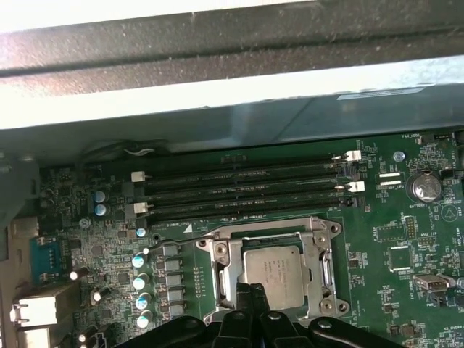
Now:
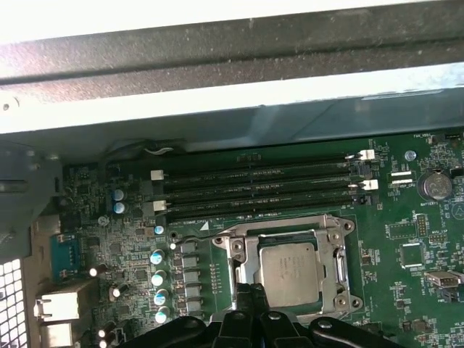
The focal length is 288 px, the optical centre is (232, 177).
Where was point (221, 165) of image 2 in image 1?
[205, 166]
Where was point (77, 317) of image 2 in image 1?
[55, 322]
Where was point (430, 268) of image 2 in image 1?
[419, 271]
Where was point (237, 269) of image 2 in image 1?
[221, 272]
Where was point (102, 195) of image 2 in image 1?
[84, 197]
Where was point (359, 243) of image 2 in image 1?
[346, 246]
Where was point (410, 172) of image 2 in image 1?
[399, 173]
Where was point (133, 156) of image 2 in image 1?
[115, 157]
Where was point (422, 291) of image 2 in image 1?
[410, 295]
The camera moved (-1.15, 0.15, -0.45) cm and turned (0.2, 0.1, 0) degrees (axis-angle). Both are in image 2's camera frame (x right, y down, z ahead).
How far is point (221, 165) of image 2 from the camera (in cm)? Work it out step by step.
Same point in image 1: (205, 166)
Lens distortion: small
Without the rotation = (205, 166) rotated by (-0.2, -0.1, 0) degrees = (204, 167)
Parallax in x = 204 - 221 = -17 px
Pixels from centre = 204 - 232 = -28 px
Depth = (focal length × move right - pixels from centre × move ahead) / parallax = (288 × (-1.15) - (-28) × (-0.45)) / (-17) = (-331.2 - 12.6) / (-17) = -343.8 / (-17) = 20.2 cm
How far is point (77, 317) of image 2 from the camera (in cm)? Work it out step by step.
Same point in image 1: (55, 322)
Lens distortion: small
Without the rotation = (55, 322) rotated by (-0.2, -0.1, 0) degrees = (54, 323)
Parallax in x = 54 - 77 = -23 px
Pixels from centre = 54 - 232 = -178 px
Depth = (focal length × move right - pixels from centre × move ahead) / parallax = (288 × (-1.15) - (-178) × (-0.45)) / (-23) = (-331.2 - 80.1) / (-23) = -411.3 / (-23) = 17.9 cm
